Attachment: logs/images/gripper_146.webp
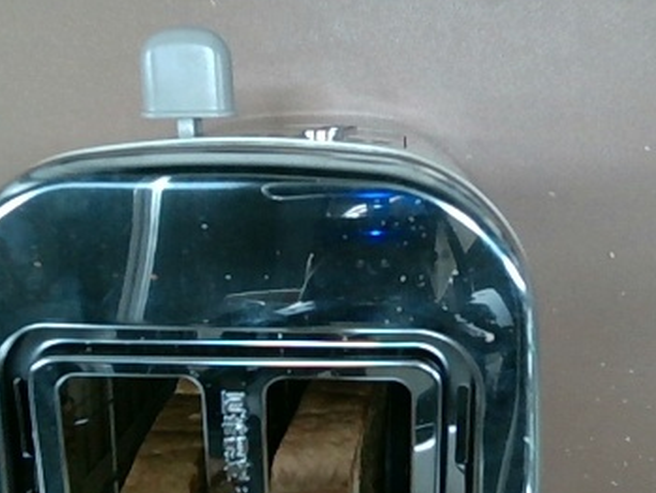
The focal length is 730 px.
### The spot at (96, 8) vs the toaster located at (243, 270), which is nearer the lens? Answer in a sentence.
For the spot at (96, 8) versus the toaster located at (243, 270), closer to the camera is the toaster located at (243, 270).

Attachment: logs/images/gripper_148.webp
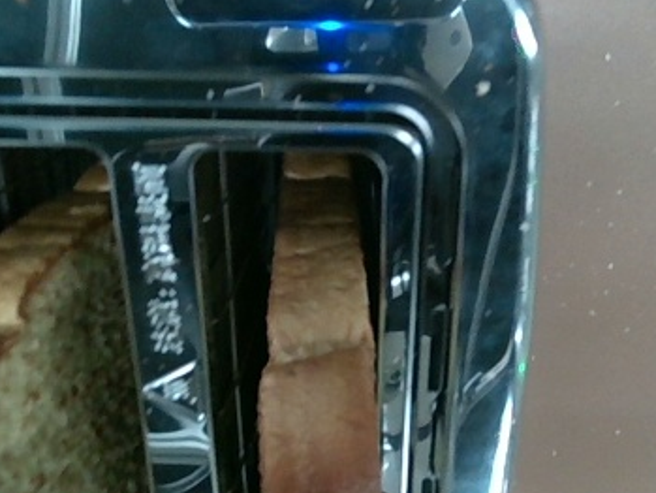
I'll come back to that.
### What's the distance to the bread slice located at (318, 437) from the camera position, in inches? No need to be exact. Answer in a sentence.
The estimated depth of the bread slice located at (318, 437) from the camera is 5 inches.

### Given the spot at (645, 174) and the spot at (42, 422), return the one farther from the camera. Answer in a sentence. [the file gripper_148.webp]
In terms of distance to the camera, between the spot at (645, 174) and the spot at (42, 422) the larger belongs to the spot at (645, 174).

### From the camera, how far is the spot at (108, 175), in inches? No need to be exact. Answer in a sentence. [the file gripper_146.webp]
Seen from the camera, the spot at (108, 175) lies at a depth of 7 inches.

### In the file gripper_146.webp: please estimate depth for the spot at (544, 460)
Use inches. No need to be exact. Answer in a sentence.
The distance between the camera and the spot at (544, 460) comes out to 15 inches.

